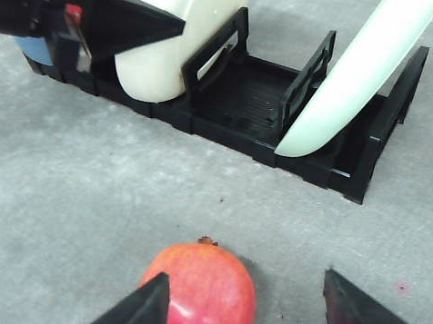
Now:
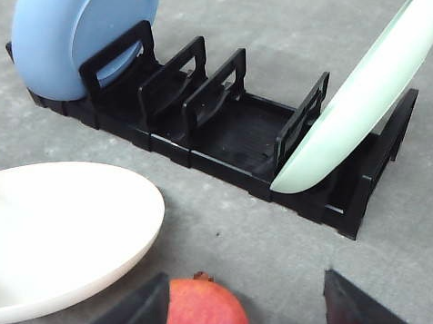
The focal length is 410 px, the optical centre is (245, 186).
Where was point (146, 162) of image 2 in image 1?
[147, 128]
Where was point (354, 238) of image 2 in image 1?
[360, 202]
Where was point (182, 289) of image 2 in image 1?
[186, 252]
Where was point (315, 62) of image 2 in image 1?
[321, 23]
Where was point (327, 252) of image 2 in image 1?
[332, 217]
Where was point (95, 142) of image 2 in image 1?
[95, 109]
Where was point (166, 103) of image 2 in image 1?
hidden
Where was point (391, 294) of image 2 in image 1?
[398, 257]
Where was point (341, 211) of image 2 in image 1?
[347, 175]
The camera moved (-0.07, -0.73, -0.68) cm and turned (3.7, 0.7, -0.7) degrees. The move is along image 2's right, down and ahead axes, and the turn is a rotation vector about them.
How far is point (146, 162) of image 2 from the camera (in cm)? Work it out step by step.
Match in image 1: (147, 128)
Lens distortion: small
Corrected for the turn = (147, 128) rotated by (-3.7, -0.7, 0.7) degrees = (143, 153)
Disparity in y = 153 - 162 = -9 px, too small to triangulate
Estimated depth ≈ 42.5 cm
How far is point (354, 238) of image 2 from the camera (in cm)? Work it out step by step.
Match in image 1: (360, 202)
Lens distortion: small
Corrected for the turn = (360, 202) rotated by (-3.7, -0.7, 0.7) degrees = (355, 230)
Disparity in y = 230 - 238 = -8 px, too small to triangulate
Estimated depth ≈ 35.2 cm
